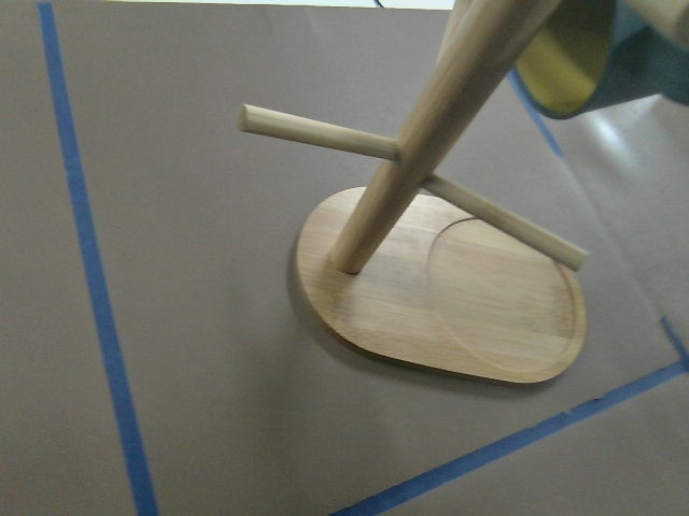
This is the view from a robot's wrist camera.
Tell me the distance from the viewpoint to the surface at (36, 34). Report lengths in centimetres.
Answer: Roughly 35.3 centimeters.
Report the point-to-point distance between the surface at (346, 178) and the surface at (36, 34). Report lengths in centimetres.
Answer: Roughly 24.2 centimeters.
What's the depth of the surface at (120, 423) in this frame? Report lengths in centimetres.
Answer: Roughly 25.9 centimeters.
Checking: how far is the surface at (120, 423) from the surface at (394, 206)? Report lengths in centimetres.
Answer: Roughly 18.1 centimeters.
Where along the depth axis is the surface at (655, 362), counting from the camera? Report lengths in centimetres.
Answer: Roughly 38.2 centimeters.
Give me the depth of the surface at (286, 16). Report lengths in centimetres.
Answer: Roughly 43.9 centimeters.
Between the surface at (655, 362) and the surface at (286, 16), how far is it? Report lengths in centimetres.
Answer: Roughly 41.5 centimeters.
